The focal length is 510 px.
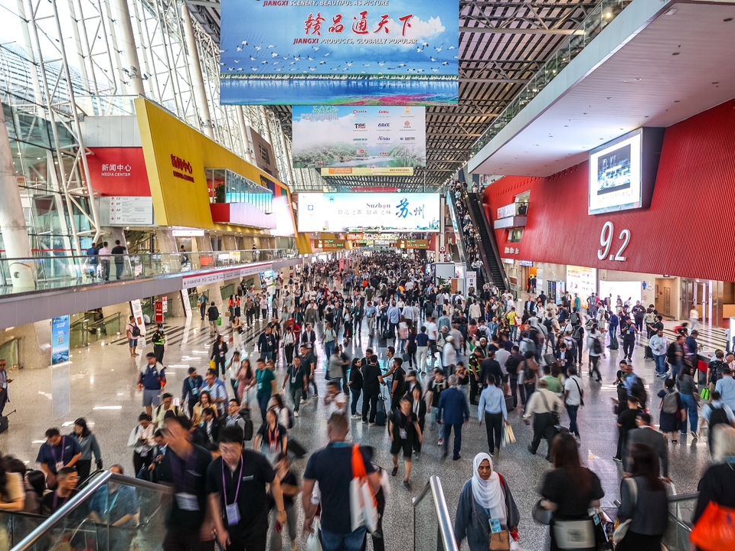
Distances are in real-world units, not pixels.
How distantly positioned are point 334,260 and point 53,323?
57990 millimetres

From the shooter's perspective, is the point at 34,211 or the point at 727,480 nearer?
the point at 727,480

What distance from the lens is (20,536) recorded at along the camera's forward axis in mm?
3601

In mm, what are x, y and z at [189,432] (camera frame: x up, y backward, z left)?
(-1421, -4544, 1609)

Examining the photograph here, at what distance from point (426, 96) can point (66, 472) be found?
28.2 ft

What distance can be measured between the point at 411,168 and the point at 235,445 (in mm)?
9949

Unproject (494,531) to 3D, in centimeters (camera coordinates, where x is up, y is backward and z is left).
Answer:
(-177, -351, -87)

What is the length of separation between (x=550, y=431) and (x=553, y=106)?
9544mm

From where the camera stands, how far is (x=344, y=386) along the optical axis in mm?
9643

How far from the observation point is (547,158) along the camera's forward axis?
66.0 ft

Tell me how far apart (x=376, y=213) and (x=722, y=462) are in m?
20.8

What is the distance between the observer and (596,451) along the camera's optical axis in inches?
282

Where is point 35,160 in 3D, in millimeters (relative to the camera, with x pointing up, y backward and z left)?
(3858, -16751, 11112)

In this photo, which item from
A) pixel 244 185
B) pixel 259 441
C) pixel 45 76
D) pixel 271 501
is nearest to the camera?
pixel 271 501

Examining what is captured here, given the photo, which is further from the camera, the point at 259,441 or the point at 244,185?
the point at 244,185

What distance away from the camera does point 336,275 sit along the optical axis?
138 ft

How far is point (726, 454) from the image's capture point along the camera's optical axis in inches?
126

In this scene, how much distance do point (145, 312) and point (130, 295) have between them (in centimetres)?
1066

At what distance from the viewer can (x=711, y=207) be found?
12559 mm

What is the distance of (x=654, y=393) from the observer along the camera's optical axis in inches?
407

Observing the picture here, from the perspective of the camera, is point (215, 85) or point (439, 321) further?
point (215, 85)

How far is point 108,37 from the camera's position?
2124cm

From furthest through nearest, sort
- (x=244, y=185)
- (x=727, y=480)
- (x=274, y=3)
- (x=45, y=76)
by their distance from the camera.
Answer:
(x=244, y=185)
(x=45, y=76)
(x=274, y=3)
(x=727, y=480)
